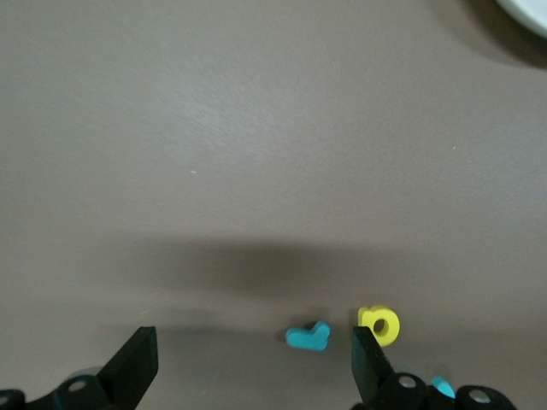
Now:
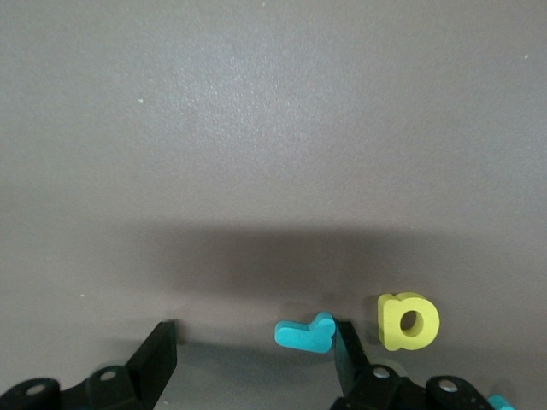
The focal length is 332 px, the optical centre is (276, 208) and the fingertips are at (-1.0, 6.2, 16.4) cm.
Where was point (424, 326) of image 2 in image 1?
[389, 329]
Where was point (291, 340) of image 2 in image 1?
[298, 342]
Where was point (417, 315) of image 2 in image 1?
[384, 322]
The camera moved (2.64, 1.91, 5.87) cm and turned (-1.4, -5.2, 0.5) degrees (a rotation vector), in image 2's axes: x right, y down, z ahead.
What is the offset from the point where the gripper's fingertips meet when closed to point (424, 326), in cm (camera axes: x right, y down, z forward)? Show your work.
Same point in image 1: (389, 329)
Lens distortion: small
Corrected for the turn = (389, 329) rotated by (1.4, 5.2, -0.5) degrees = (424, 323)
Disparity in y = 323 - 326 = -3 px, too small to triangulate
Depth ≈ 14.4 cm
Right of the camera = (x - centre x) · depth / focal length = (424 - 276) · 14.4 / 332 = 6.4 cm
Down from the camera = (y - centre y) · depth / focal length = (326 - 208) · 14.4 / 332 = 5.1 cm
Offset = (right, down, depth) - fingertips = (6.4, 5.1, 14.4) - (-1.0, 6.2, 16.4) = (7.4, -1.1, -2.0) cm
If I closed now, would that point be between the fingertips? no
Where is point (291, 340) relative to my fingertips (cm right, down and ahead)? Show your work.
Same point in image 1: (298, 342)
Lens distortion: small
Corrected for the turn = (298, 342) rotated by (1.4, 5.2, -0.5) degrees = (329, 334)
Disparity in x = 329 - 291 = 38 px
Pixels from centre = 329 - 276 = 53 px
Depth = (focal length · move right - pixels from centre · move ahead) / disparity = (332 · 2.64 - 53 · 5.87) / 38 = (876.48 - 311.11) / 38 = 565.37 / 38 = 14.9 cm
Right of the camera = (x - centre x) · depth / focal length = (291 - 276) · 14.9 / 332 = 0.7 cm
Down from the camera = (y - centre y) · depth / focal length = (340 - 208) · 14.9 / 332 = 5.9 cm
Offset = (right, down, depth) - fingertips = (0.7, 5.9, 14.9) - (-1.0, 6.2, 16.4) = (1.7, -0.3, -1.5) cm
If I closed now, would that point be between the fingertips? yes
